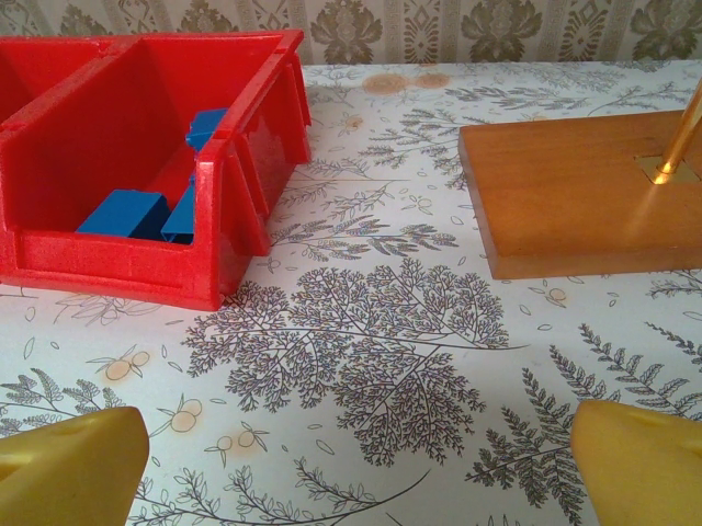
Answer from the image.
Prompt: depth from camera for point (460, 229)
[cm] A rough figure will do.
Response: Approximately 25 centimetres

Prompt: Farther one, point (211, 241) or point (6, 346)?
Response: Point (6, 346)

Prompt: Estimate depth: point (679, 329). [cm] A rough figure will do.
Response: Approximately 19 centimetres

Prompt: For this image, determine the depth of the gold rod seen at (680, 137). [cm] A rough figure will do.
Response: Approximately 22 centimetres

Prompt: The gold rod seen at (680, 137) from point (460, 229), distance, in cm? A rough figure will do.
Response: Approximately 12 centimetres

